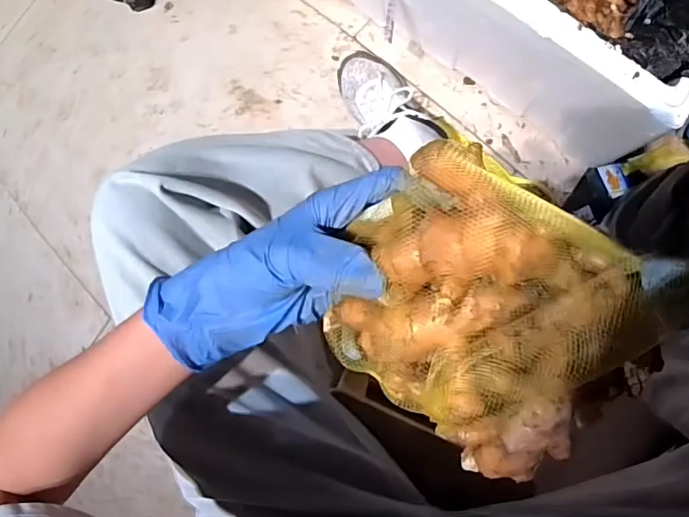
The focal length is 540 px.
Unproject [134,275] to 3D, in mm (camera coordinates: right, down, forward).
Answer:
(-180, 16, 441)

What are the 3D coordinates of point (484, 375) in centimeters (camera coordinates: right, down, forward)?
(6.0, 5.2, 22.7)

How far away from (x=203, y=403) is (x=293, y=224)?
229 mm

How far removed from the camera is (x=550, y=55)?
0.52 meters

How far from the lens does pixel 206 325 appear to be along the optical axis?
0.29 m

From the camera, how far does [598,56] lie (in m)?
0.47

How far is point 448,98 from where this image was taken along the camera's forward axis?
2.541 feet

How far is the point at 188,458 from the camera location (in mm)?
439

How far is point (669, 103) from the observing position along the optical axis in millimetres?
459

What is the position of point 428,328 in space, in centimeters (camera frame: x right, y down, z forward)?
(3.6, 3.1, 23.3)

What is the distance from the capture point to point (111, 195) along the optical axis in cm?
45.4

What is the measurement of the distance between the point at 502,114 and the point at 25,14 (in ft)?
3.02

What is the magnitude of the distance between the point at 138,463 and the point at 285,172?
555 mm

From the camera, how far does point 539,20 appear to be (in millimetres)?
478

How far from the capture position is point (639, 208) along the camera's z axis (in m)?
0.19
